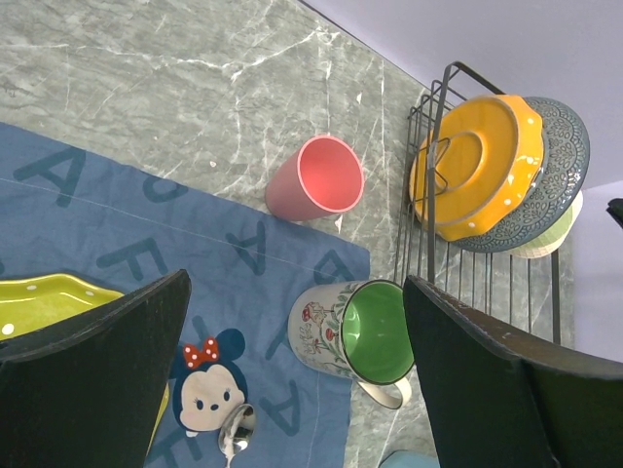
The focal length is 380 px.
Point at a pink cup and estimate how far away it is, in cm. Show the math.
Position in the image: (318, 182)
Opposite edges: (285, 219), (352, 151)
Apparent span = sqrt((352 - 285)^2 + (219 - 151)^2) = 95 px
Physical span ≈ 10.7 cm
Depth = focal length * physical span / apparent span = 380 * 10.7 / 95 = 42.8 cm
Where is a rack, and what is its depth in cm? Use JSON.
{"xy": [500, 285], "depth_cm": 66.1}
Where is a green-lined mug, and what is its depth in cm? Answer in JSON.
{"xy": [336, 322], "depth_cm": 35.3}
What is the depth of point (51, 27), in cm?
36.4
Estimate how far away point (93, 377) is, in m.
0.085
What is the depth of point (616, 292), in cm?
76.1
